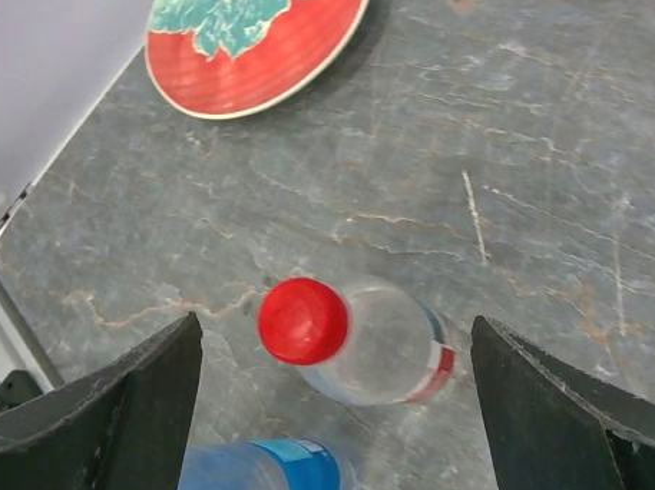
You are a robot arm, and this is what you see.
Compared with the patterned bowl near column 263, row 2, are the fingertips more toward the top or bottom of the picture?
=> Bottom.
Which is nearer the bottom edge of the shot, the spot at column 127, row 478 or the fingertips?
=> The spot at column 127, row 478.
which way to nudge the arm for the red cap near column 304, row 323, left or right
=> Left.
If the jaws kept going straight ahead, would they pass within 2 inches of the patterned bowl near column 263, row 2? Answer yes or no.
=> No.
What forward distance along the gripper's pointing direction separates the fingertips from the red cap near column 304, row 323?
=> About 0.030 metres.
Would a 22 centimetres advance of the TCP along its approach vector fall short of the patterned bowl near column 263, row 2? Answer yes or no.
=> Yes.
